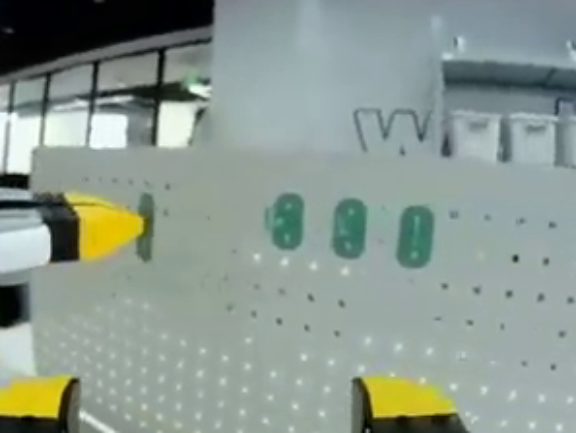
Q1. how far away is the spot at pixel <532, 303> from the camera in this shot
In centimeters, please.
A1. About 25.7 centimeters.

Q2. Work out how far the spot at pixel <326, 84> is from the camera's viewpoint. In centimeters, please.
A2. About 280.3 centimeters.

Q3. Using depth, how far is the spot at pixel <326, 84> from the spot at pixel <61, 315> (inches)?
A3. About 103.3 inches.

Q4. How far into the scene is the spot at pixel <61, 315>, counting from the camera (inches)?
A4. About 18.7 inches.

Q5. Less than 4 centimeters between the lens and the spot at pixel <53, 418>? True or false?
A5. False.

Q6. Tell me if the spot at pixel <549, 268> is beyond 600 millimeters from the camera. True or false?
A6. False.

